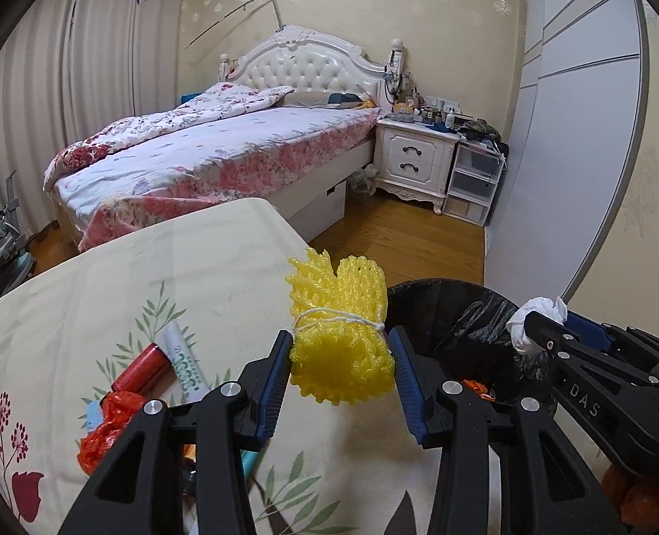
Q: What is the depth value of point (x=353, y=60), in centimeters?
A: Approximately 166.5 cm.
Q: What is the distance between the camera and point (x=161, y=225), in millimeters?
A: Approximately 340 mm.
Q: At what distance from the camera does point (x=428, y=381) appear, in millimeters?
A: Approximately 80 mm.
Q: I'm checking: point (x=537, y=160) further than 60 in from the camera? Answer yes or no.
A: No.
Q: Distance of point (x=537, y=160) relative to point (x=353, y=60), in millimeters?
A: Approximately 1642 mm.
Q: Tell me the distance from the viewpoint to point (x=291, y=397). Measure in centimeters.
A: Approximately 16.7 cm.
